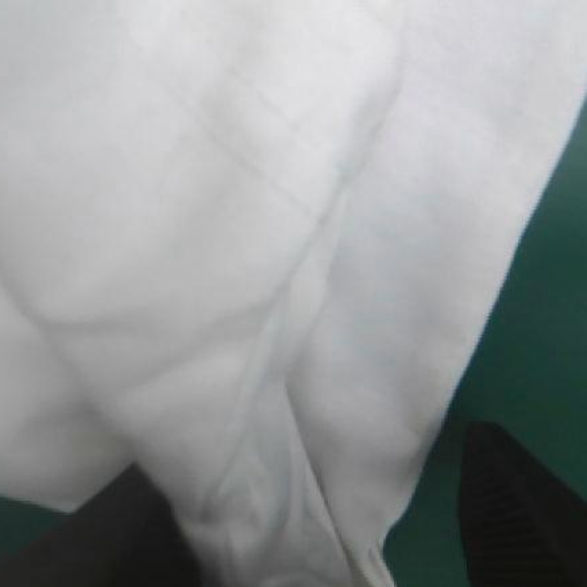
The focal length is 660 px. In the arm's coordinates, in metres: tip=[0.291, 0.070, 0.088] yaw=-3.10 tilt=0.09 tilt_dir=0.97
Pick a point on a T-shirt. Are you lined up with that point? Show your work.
T-shirt: pixel (306, 568)
Spot straight below the gripper: (338, 458)
Error right in the image ~ -0.006 m
Error up in the image ~ -0.019 m
Image right, in the arm's axes = (cos(yaw), sin(yaw)) = (cos(-3.10), sin(-3.10)) = (-0.999, -0.042)
Image up, in the arm's axes = (-sin(yaw), cos(yaw)) = (0.042, -0.999)
Move = error right * image right + error up * image up = -0.006 * (-0.999, -0.042) + (-0.019) * (0.042, -0.999) = (0.005, 0.019) m
Target = tip + move = (0.291, 0.070) + (0.005, 0.019) = (0.296, 0.089) m
Distance to move = sqrt(0.005**2 + 0.019**2) = 0.01965 m
Lined up (within 0.02 m)? 0.01965 < 0.02, so yes
